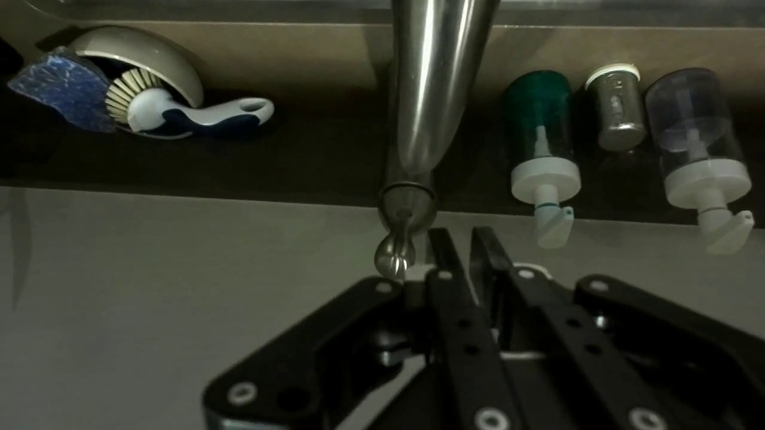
Q1. how long is the small metal shaker at x=618, y=107 actually, not in the image
No need to be exact.
A1. Along its longest axis, the small metal shaker at x=618, y=107 measures 81 mm.

Q2. Which of these is closer to the viewer: the small metal shaker at x=618, y=107 or the tap at x=439, y=77?
A2. Of the small metal shaker at x=618, y=107 and the tap at x=439, y=77, the shallower in depth is the tap.

Q3. Need depth of the brush at x=197, y=114 from the camera. No need to be exact.
A3. From the viewpoint of this photo, the brush at x=197, y=114 is 442 mm away.

